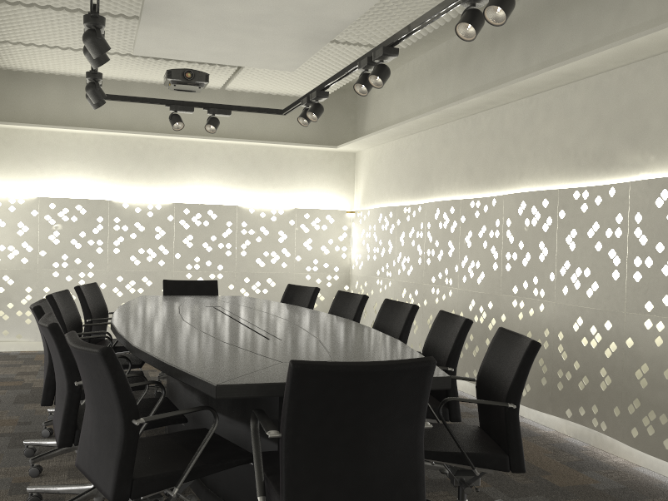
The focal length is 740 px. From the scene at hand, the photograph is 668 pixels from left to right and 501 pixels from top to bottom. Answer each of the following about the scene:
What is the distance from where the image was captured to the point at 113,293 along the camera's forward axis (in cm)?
690

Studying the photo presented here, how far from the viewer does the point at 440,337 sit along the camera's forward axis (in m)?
3.41

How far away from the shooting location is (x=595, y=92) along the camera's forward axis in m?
4.03

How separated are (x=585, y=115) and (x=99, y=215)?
14.8 ft

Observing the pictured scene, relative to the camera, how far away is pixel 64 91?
6.88m

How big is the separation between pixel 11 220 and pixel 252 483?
4.94 m

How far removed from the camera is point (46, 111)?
6835 mm

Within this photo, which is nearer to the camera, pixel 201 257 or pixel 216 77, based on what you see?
pixel 216 77

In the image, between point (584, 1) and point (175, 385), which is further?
point (584, 1)

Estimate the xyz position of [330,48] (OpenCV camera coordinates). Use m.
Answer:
(-0.03, -1.48, 5.45)

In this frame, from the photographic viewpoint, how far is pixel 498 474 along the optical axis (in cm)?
342

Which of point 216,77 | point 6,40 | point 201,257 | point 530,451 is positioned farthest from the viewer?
point 201,257

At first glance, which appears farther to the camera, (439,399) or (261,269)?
(261,269)

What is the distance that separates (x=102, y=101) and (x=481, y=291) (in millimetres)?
2769

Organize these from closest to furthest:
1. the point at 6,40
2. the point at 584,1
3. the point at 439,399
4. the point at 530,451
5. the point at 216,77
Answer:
1. the point at 439,399
2. the point at 530,451
3. the point at 584,1
4. the point at 6,40
5. the point at 216,77

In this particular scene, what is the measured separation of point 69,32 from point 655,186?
4.01 m

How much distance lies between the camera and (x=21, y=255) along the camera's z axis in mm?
6646

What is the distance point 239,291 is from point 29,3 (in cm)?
337

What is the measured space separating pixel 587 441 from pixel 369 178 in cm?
392

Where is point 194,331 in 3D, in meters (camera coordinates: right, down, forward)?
(-0.61, 0.36, 3.26)

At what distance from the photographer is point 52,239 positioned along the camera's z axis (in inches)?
270

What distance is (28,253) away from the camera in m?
6.67

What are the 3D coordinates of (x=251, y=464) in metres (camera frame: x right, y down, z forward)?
(-0.29, 0.75, 2.58)
